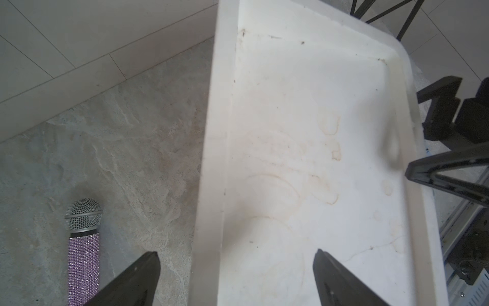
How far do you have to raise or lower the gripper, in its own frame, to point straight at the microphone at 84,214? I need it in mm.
down 109 millimetres
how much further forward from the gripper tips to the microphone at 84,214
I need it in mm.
148 millimetres
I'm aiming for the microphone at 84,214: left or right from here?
left
